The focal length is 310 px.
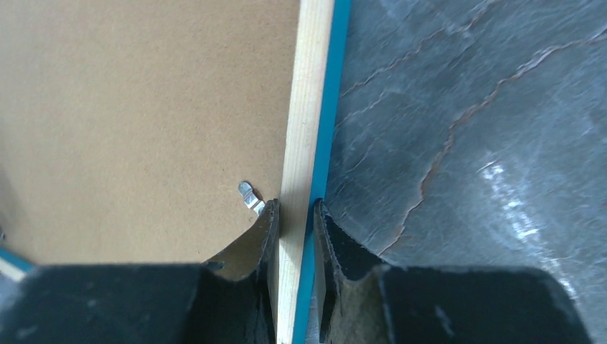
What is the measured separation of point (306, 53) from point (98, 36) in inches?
5.91

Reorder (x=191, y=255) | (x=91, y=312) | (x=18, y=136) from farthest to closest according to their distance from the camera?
1. (x=18, y=136)
2. (x=191, y=255)
3. (x=91, y=312)

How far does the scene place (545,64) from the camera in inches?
4.32

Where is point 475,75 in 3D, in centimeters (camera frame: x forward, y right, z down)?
(11.9, 6.7, -3.8)

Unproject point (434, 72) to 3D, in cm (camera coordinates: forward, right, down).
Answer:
(12.5, 5.4, -4.1)

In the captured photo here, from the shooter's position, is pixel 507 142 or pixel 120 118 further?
pixel 120 118

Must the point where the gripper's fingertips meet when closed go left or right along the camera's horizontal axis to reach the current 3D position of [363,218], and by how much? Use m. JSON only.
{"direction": "right", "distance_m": 0.031}

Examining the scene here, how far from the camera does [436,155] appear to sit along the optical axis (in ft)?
0.43

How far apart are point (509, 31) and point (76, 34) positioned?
245mm

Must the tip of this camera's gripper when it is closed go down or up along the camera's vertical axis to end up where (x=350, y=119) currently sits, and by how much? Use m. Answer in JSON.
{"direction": "up", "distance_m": 0.042}

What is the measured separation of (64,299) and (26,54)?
11.16 inches

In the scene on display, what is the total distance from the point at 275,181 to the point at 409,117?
7.3cm

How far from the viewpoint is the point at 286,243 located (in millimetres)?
150

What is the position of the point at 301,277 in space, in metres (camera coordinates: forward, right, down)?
(0.154, 0.000, 0.052)

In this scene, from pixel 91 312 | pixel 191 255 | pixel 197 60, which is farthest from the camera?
pixel 191 255

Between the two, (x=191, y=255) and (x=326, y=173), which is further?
(x=191, y=255)

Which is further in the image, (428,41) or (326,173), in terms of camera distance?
(326,173)

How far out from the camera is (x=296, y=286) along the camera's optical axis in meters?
0.15

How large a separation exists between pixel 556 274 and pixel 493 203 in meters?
0.04

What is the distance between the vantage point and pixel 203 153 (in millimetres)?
177

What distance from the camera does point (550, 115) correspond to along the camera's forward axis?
0.366 ft

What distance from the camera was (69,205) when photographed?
0.24 metres

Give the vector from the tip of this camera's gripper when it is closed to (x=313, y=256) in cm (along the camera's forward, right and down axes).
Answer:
(0.5, 0.7, 2.5)

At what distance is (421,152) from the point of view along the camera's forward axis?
0.434ft

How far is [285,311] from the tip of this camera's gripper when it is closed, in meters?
0.06

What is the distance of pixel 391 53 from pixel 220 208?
0.12 meters

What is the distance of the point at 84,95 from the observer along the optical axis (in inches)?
8.23
